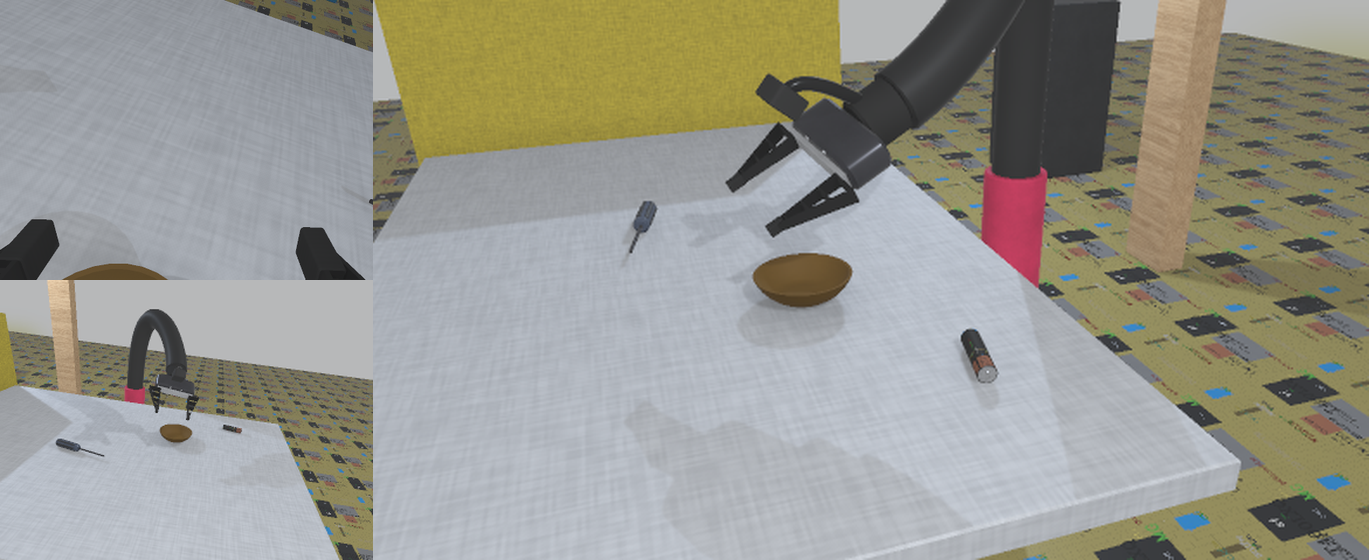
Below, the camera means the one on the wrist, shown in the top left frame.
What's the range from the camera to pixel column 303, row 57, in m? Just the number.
0.373
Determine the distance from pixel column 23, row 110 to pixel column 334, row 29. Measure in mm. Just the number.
2172
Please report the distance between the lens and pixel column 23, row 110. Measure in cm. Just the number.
24.3
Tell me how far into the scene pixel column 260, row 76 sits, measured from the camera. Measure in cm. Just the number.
32.9
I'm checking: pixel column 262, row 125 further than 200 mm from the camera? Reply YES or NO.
YES
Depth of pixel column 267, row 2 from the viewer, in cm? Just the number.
195.1
